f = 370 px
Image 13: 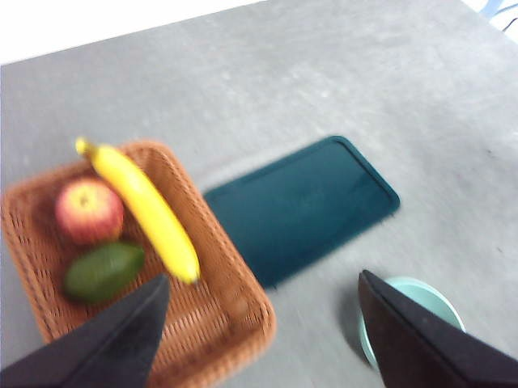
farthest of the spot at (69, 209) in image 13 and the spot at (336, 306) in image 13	the spot at (336, 306) in image 13
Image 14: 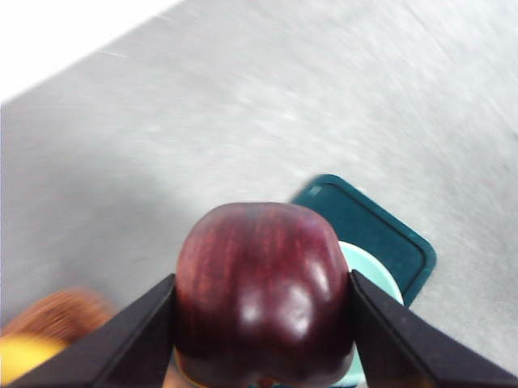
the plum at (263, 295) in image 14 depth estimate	9.6 cm
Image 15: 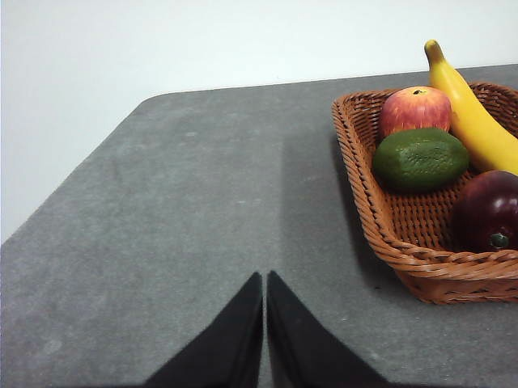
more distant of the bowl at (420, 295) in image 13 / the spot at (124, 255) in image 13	the bowl at (420, 295) in image 13
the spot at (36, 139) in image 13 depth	51.3 cm
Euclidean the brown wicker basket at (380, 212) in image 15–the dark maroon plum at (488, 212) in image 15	6.7 cm
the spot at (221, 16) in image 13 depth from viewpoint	73.0 cm
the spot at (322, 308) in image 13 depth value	45.7 cm
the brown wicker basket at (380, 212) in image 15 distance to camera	23.9 cm
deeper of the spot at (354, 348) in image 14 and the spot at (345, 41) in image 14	the spot at (345, 41) in image 14
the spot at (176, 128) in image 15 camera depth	56.3 cm
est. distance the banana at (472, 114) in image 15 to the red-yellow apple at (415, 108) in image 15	5.7 cm
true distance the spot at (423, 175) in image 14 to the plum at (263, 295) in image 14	42.2 cm
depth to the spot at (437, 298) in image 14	38.8 cm
